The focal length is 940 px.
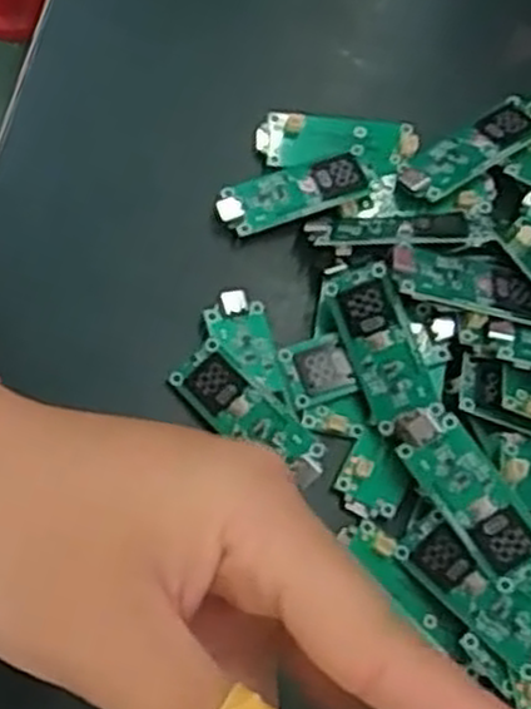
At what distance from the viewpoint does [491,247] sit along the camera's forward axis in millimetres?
298

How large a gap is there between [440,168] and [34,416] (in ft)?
0.560

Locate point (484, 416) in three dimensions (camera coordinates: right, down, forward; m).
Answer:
(0.060, 0.018, 0.281)

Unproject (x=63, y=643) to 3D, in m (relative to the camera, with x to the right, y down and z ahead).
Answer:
(-0.037, 0.052, 0.165)

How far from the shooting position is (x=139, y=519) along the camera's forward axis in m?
0.171

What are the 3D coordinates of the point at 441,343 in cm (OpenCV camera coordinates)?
(5.0, -0.3, 28.8)

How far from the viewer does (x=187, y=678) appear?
16.4cm

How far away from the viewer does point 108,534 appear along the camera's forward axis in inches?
6.69

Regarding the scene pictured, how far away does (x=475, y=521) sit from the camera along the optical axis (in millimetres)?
266

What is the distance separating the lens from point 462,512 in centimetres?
26.7

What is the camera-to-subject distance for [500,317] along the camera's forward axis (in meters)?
0.284

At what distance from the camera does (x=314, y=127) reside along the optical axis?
12.31 inches

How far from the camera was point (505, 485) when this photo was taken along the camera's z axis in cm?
27.0
